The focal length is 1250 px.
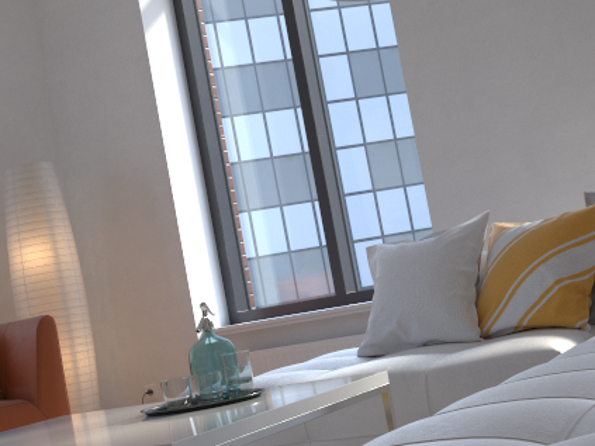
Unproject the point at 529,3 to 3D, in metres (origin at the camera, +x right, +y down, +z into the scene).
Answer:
(0.98, -0.93, 5.40)

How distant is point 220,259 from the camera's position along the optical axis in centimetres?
649

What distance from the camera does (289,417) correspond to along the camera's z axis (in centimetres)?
280

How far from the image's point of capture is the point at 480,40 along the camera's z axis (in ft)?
18.0

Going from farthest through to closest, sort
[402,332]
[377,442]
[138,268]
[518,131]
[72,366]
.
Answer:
[138,268] > [72,366] > [518,131] > [402,332] > [377,442]

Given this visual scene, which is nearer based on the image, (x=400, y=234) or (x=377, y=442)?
(x=377, y=442)

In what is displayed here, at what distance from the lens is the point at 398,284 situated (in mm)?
4437

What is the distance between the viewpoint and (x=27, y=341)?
5.25 meters

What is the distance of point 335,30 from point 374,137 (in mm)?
582

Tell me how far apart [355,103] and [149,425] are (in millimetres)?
3622

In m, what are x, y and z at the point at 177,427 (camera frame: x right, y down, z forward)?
(-0.26, 0.44, 2.70)

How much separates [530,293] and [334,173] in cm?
231

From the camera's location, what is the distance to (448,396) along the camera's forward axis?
3.66 m

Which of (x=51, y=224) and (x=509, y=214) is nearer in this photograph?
(x=509, y=214)

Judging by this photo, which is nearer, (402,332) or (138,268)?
(402,332)

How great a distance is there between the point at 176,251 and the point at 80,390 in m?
0.84

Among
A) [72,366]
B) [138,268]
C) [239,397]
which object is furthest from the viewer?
[138,268]

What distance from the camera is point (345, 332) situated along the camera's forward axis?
19.6 feet

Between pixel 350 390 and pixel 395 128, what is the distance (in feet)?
10.5

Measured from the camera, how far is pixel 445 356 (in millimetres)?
3846

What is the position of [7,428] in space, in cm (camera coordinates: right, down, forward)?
(-119, 84, 505)

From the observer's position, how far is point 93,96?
6403 mm

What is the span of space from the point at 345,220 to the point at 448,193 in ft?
2.78
